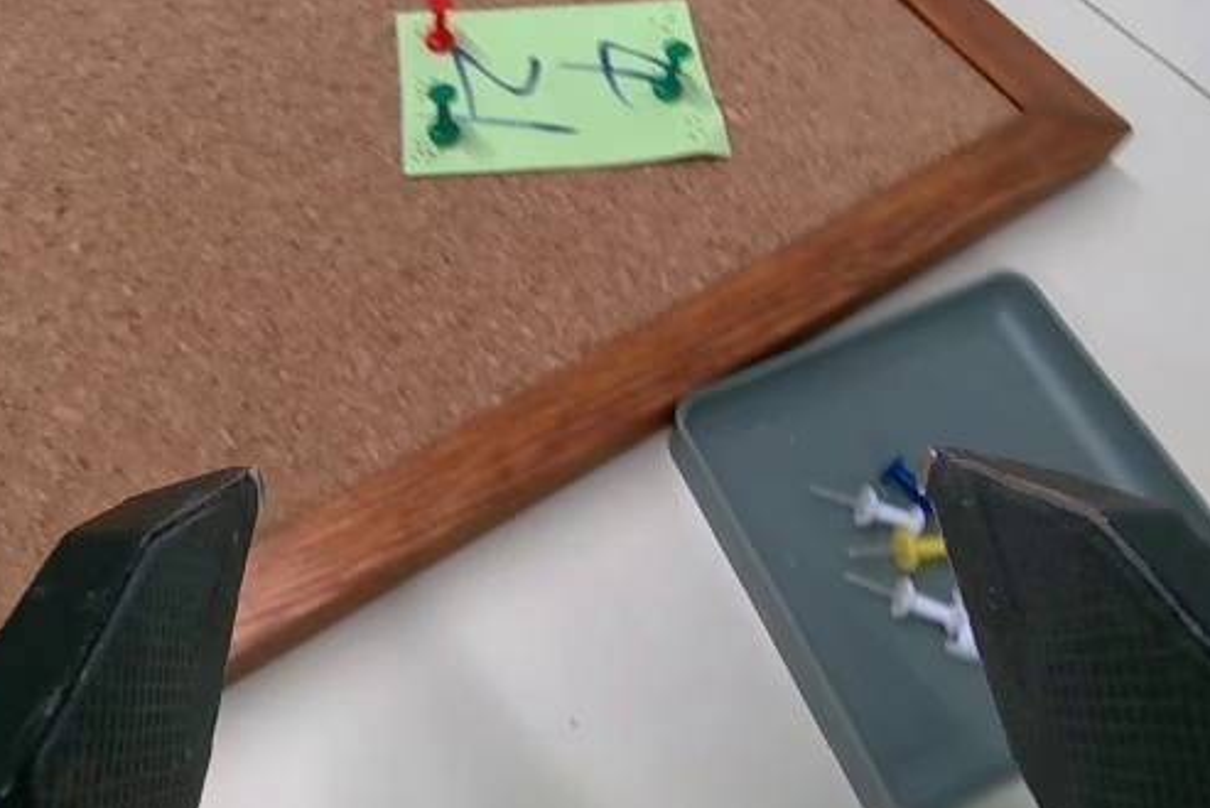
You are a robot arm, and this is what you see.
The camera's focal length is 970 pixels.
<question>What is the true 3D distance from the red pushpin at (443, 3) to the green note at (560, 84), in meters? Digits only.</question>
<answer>0.036</answer>
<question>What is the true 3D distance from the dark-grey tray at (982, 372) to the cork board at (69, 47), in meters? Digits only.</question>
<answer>0.230</answer>
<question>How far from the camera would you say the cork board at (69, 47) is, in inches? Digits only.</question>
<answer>9.4</answer>
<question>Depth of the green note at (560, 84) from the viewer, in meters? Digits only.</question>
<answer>0.240</answer>
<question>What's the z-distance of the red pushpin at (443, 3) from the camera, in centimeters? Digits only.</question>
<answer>24.1</answer>
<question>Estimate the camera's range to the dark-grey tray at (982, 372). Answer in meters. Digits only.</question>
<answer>0.213</answer>
